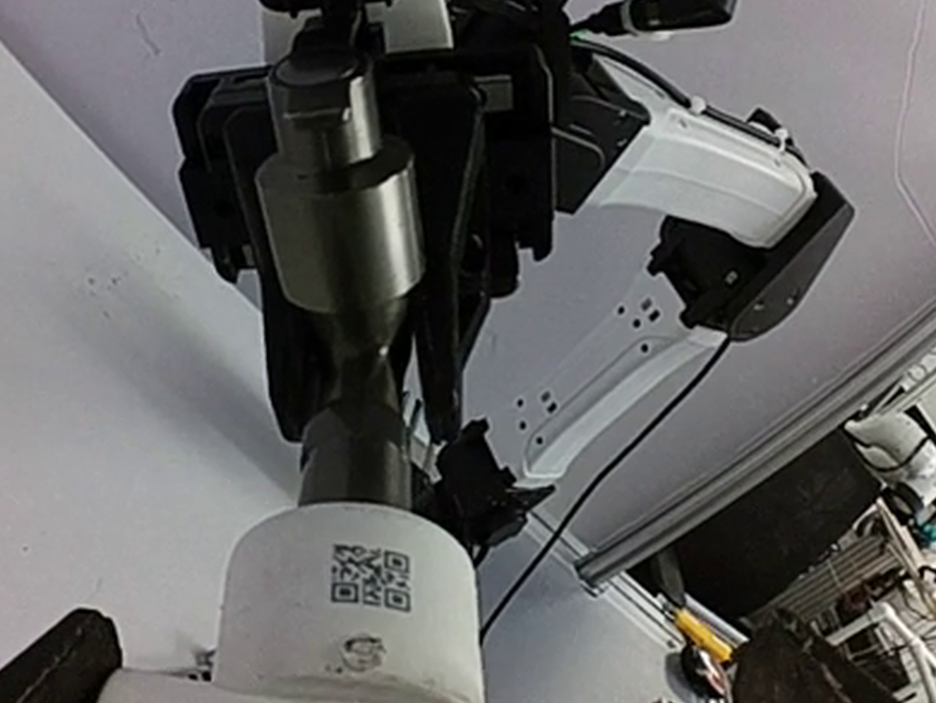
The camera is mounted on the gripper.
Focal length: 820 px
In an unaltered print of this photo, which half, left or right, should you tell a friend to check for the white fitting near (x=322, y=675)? Left.
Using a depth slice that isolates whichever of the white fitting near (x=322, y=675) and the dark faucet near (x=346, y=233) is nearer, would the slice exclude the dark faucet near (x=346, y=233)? Yes.
